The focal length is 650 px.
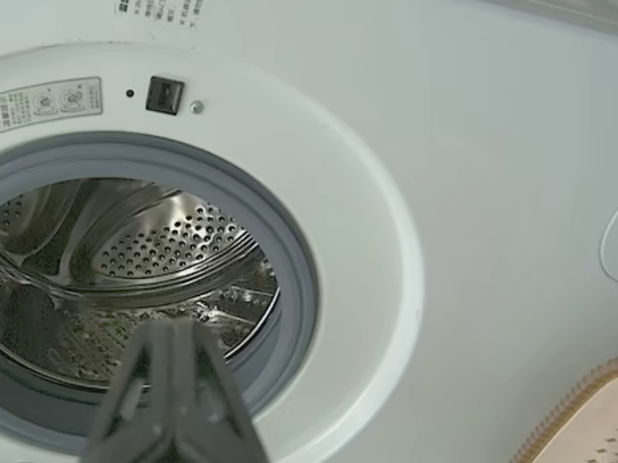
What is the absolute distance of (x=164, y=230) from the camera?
0.91m

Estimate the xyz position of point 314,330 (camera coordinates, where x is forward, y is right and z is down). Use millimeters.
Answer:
(561, 2, 83)

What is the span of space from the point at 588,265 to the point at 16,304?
655mm

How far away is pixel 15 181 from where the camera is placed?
0.43m

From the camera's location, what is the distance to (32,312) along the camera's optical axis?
2.707ft

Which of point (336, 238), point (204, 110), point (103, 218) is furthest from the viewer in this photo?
point (103, 218)

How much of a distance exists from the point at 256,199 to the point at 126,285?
20.60 inches

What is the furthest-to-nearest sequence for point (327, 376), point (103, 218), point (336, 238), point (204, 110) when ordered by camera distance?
point (103, 218)
point (327, 376)
point (336, 238)
point (204, 110)

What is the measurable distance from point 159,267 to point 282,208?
48.7 centimetres

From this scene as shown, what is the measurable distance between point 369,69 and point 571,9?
0.16m

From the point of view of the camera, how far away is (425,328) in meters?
0.56

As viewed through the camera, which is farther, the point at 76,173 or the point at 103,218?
the point at 103,218

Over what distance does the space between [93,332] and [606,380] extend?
62.7 cm

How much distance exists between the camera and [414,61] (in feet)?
1.41

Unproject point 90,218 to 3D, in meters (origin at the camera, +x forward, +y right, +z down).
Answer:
(0.870, -0.300, -0.020)

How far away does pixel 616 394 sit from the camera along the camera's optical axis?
514 mm

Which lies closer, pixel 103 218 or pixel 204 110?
pixel 204 110

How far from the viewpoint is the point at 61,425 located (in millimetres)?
584

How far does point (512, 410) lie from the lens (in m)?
0.64

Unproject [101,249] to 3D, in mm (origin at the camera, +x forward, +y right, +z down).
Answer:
(898, -294, 23)

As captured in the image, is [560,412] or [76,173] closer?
[76,173]

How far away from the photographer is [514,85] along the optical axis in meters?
0.46

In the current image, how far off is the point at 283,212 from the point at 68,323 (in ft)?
1.64
